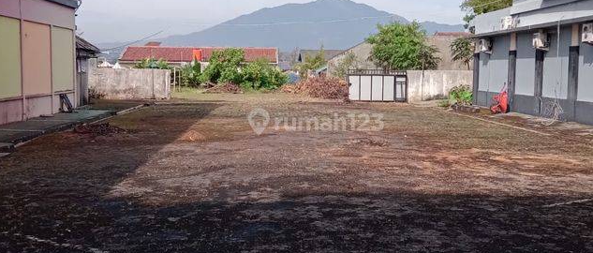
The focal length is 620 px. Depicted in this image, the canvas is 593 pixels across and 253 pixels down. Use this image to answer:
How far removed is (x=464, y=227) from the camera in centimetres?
638

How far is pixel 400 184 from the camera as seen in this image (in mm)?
8871

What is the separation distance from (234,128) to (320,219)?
10.9 meters

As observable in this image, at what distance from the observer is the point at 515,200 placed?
25.5 feet

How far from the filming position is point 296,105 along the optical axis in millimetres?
30101

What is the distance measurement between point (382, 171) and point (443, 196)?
2057 millimetres

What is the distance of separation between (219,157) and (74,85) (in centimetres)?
1240

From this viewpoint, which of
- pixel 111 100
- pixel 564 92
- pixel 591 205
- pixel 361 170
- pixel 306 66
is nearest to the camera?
pixel 591 205

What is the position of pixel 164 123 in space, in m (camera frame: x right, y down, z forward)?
(-4.01, -0.10, 19.09)

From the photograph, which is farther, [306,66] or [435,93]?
[306,66]

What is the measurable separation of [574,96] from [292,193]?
1431cm

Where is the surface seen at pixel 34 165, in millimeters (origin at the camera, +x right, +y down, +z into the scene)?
(-4348, 644, 10488)

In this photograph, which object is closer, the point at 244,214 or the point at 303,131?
the point at 244,214

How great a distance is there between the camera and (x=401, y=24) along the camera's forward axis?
46101 mm

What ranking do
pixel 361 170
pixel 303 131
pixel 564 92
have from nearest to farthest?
pixel 361 170
pixel 303 131
pixel 564 92

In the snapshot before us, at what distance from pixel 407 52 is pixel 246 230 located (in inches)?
1528

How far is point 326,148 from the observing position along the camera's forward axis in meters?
13.1

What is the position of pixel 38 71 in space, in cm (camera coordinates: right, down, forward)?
(-767, -163, 1881)

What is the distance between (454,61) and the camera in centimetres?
4876

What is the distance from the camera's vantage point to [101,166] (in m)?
10.5

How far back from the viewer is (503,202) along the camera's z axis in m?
7.58

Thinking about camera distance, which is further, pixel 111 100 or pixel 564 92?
pixel 111 100

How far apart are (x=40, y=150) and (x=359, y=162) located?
20.5 ft
